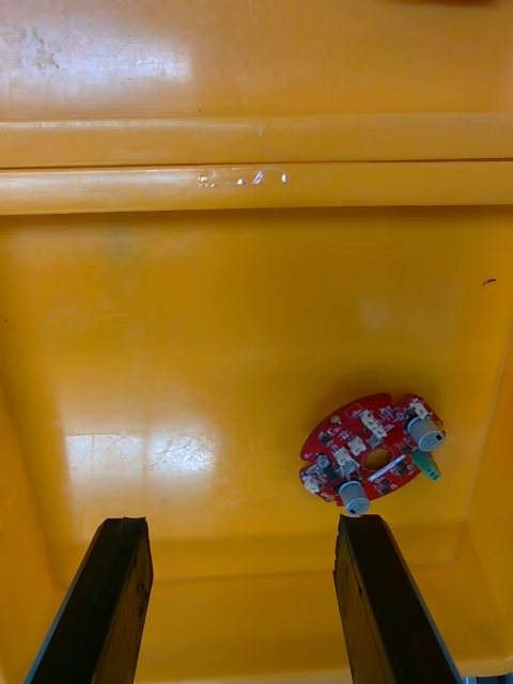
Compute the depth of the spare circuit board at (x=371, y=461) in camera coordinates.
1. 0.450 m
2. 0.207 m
2
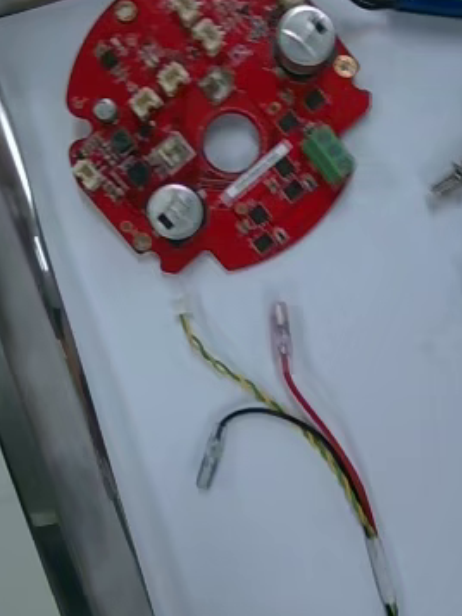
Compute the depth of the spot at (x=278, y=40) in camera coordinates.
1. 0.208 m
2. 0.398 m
1
